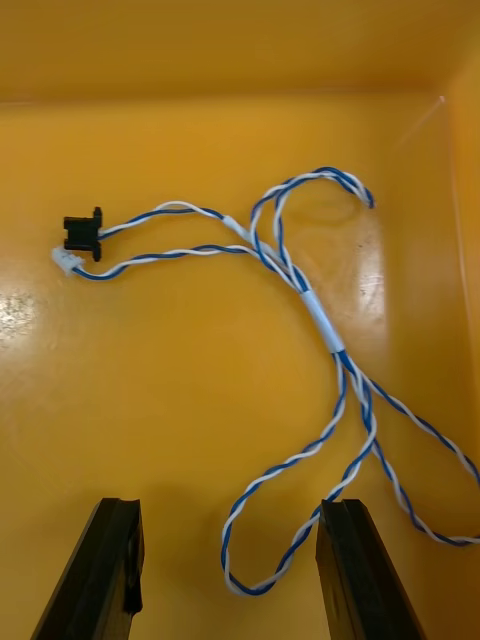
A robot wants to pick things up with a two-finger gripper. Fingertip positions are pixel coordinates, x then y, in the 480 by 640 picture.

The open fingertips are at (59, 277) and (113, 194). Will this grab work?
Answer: No

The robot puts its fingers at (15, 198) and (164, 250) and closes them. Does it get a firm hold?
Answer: Yes

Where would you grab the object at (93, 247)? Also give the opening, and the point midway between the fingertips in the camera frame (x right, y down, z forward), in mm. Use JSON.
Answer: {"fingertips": [[41, 216], [131, 255]], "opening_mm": 29, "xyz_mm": [-43, -25, 116]}

